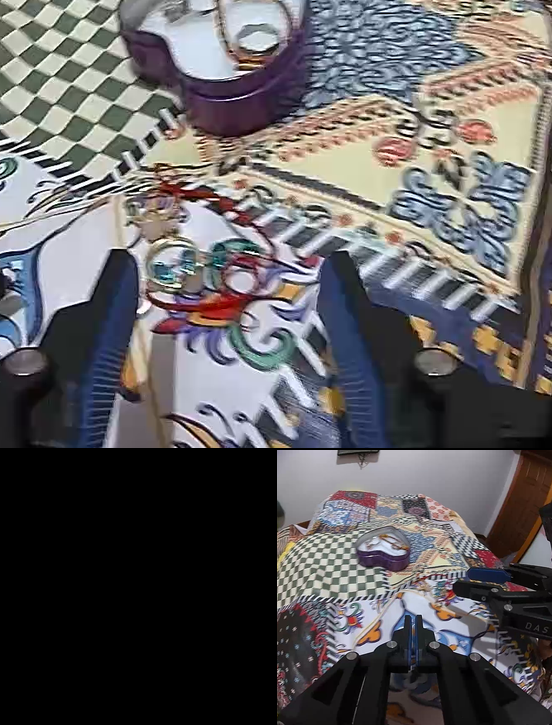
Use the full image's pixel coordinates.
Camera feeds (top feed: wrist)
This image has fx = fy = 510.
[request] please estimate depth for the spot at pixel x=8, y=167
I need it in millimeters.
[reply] Approx. 215 mm.
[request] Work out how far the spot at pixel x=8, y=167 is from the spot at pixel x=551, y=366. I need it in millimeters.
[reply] Approx. 240 mm.
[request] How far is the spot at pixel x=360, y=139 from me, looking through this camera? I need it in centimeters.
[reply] Approx. 19.1 cm.
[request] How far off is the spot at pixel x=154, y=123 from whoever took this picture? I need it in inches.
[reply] Approx. 9.4 in.
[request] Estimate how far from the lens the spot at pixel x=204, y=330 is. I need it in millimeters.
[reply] Approx. 152 mm.
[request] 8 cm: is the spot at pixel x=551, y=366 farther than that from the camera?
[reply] Yes.
